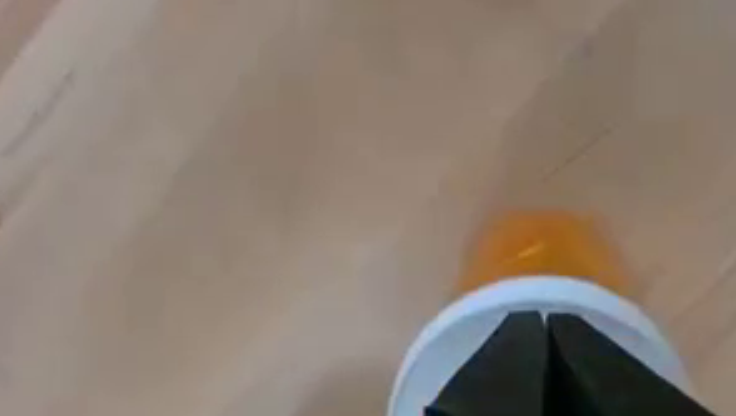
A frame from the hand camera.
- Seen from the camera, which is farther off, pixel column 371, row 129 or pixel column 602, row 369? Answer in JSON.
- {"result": "pixel column 371, row 129"}
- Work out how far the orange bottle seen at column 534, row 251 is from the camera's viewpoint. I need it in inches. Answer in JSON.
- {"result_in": 6.8}
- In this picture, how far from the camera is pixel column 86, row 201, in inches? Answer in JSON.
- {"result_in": 7.7}
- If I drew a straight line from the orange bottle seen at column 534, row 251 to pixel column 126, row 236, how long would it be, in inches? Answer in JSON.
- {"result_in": 3.7}
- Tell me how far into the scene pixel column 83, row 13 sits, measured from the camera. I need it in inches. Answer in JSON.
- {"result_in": 7.3}
